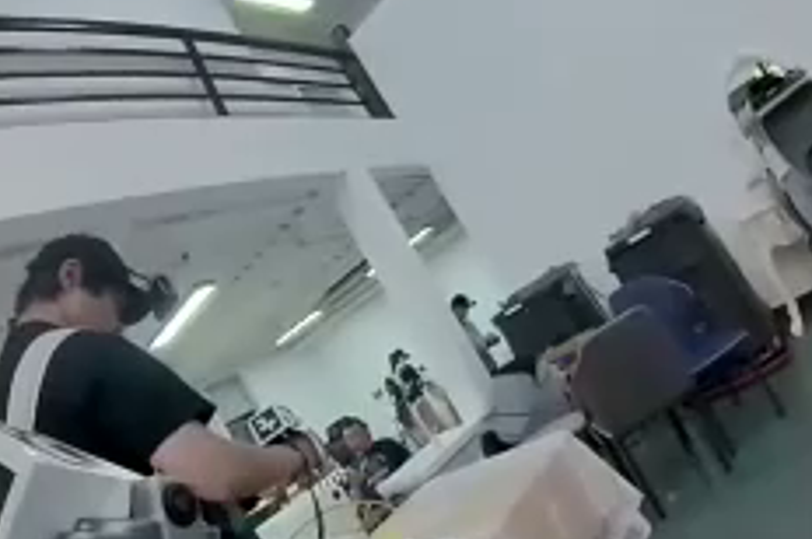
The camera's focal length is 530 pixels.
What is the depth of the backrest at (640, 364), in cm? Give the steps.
Actual span ≈ 39.9 cm
Opposite edges: (591, 414), (670, 335)
Apparent span = sqrt((670 - 591)^2 + (414 - 335)^2) = 112 px
Distance = focal length * actual span / apparent span = 530 * 39.9 / 112 = 188.8 cm
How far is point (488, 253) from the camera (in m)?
3.956
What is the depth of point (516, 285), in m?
3.862
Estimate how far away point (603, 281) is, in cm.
348.7
